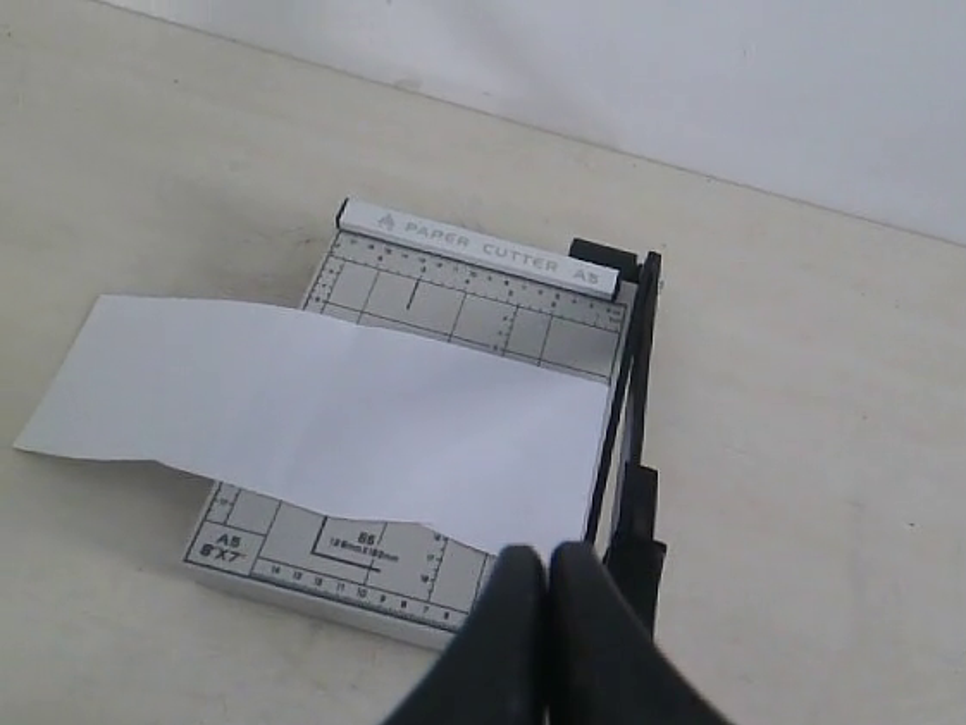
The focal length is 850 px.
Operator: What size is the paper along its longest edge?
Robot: 29.3 centimeters.
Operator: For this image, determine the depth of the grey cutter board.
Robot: 39.7 centimeters.
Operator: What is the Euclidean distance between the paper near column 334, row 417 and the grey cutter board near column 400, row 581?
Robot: 9.1 centimeters.
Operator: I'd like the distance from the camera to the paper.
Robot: 43.2 centimeters.
